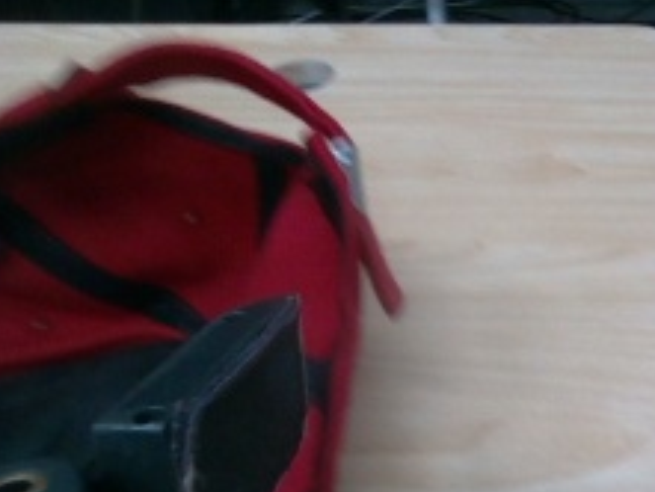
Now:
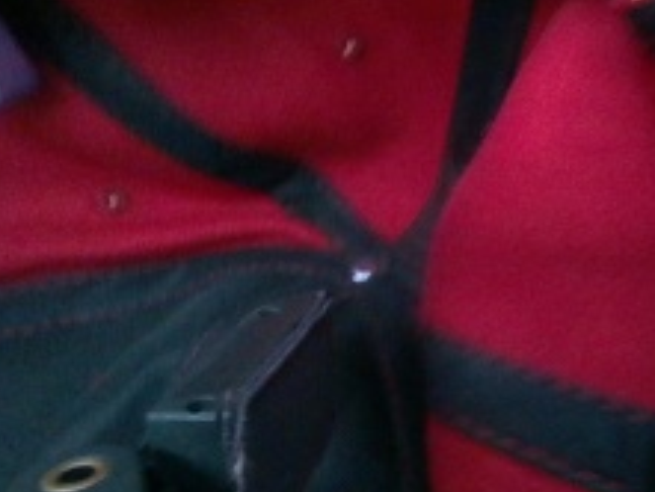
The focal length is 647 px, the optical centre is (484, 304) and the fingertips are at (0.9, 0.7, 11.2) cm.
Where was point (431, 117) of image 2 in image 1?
[243, 254]
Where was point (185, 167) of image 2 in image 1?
[89, 297]
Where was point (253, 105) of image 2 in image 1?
[131, 253]
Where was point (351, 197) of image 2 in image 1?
[198, 307]
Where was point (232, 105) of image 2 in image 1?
[117, 255]
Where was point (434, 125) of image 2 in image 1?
[248, 255]
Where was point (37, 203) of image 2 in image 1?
out of view
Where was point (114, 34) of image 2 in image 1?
[48, 221]
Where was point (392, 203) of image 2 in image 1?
[223, 308]
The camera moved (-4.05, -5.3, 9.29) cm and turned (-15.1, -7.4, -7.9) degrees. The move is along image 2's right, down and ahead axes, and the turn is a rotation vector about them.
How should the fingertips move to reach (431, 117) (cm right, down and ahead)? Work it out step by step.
Match in image 1: (243, 254)
Lens distortion: small
With the camera's turn undone = (243, 254) rotated by (15.1, 7.4, 7.9) degrees = (344, 52)
Shift in x = 344 - 431 = -87 px
Pixels from centre = 344 - 484 = -140 px
Depth = (focal length * move right - pixels from centre * move ahead) / shift = (647 * (-4.05) - (-140) * 9.29) / (-87) = (-2620.35 - (-1300.6)) / (-87) = -1319.75 / (-87) = 15.2 cm
Right of the camera = (x - centre x) * depth / focal length = (431 - 484) * 15.2 / 647 = -1.2 cm
Down from the camera = (y - centre y) * depth / focal length = (117 - 304) * 15.2 / 647 = -4.4 cm
From the fingertips = (right, down, depth) - fingertips = (-1.2, -4.4, 15.2) - (0.9, 0.7, 11.2) = (-2.1, -5.1, 4.0) cm
Between the fingers? no
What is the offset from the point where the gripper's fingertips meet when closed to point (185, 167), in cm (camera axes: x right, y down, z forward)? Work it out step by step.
Match in image 1: (89, 297)
Lens distortion: small
With the camera's turn undone = (89, 297) rotated by (15.1, 7.4, 7.9) degrees = (197, 80)
Shift in y = 80 - 167 = -87 px
Pixels from centre = 80 - 304 = -224 px
Depth = (focal length * move down - pixels from centre * move ahead) / shift = (647 * (-5.3) - (-224) * 9.29) / (-87) = (-3429.1 - (-2080.96)) / (-87) = -1348.14 / (-87) = 15.5 cm
Right of the camera = (x - centre x) * depth / focal length = (185 - 484) * 15.5 / 647 = -7.2 cm
Down from the camera = (y - centre y) * depth / focal length = (167 - 304) * 15.5 / 647 = -3.3 cm
From the fingertips = (right, down, depth) - fingertips = (-7.2, -3.3, 15.5) - (0.9, 0.7, 11.2) = (-8.1, -4.0, 4.3) cm
Between the fingers? no
